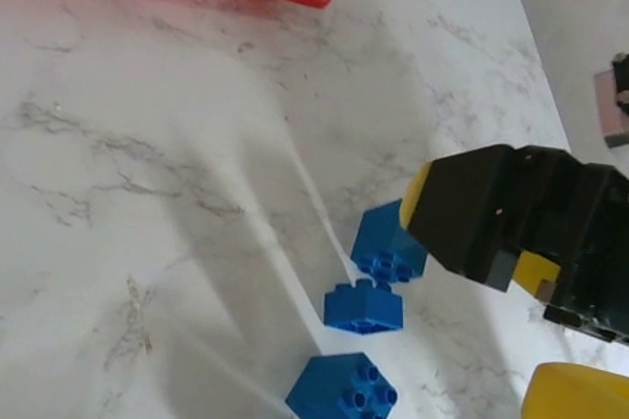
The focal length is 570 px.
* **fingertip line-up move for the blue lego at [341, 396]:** 4.7 cm right, 13.1 cm down
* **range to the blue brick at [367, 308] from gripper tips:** 21.9 cm
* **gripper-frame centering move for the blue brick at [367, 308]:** 6.7 cm right, 12.0 cm down
